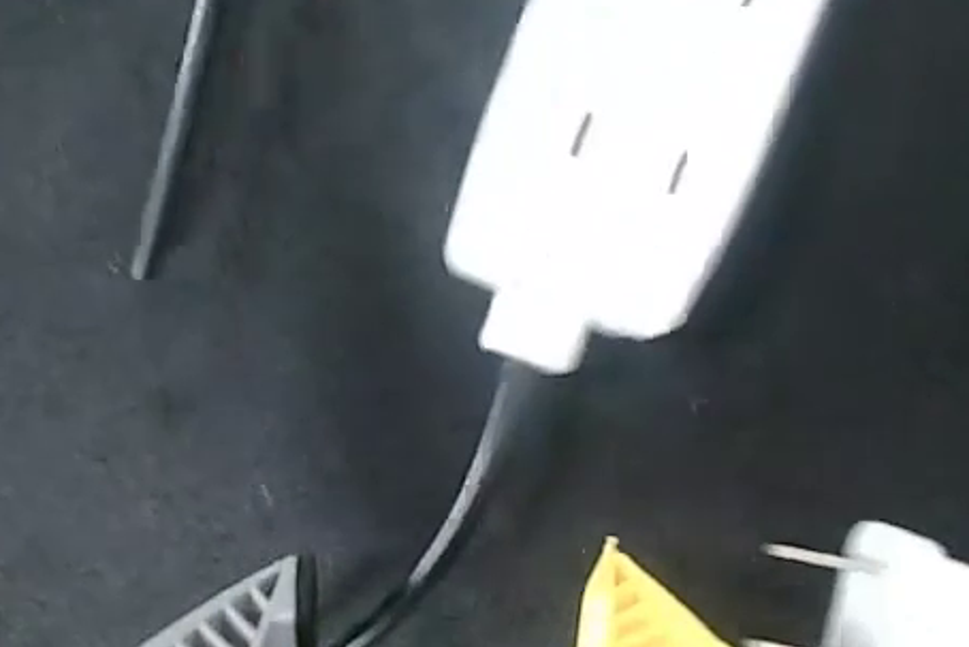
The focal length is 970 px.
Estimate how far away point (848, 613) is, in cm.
13.5
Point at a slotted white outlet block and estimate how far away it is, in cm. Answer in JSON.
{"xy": [647, 120], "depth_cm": 11.2}
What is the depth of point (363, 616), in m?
0.145
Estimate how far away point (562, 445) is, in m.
0.138
